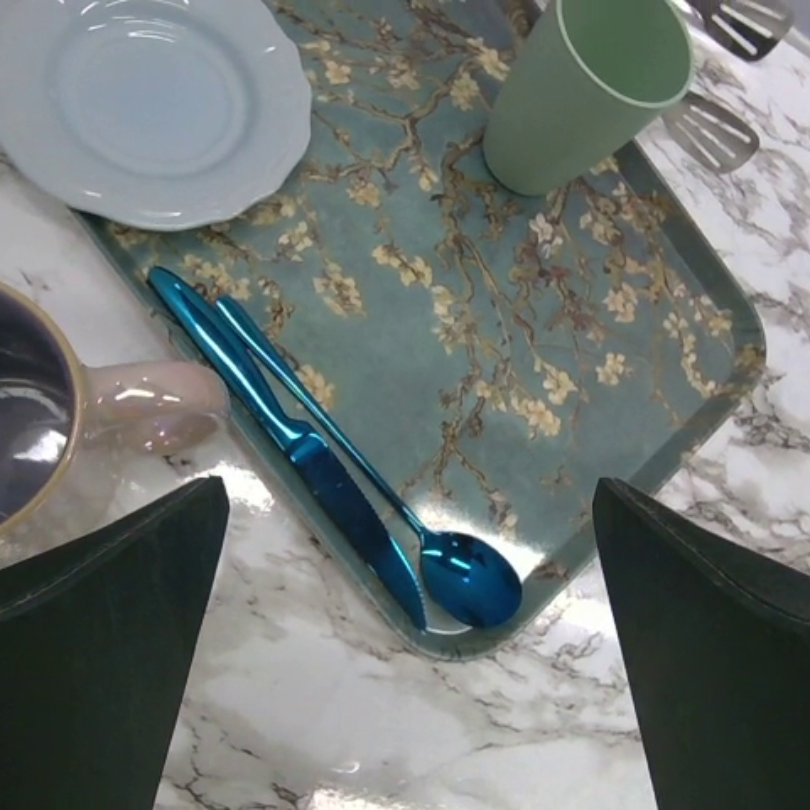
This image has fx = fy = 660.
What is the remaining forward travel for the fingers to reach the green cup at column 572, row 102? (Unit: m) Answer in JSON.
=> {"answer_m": 0.228}
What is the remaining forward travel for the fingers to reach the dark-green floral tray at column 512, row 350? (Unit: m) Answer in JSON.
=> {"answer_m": 0.185}
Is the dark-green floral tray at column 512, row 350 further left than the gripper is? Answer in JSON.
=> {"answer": false}
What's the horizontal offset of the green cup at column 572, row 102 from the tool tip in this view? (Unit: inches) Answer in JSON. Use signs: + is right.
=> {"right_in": 2.8}
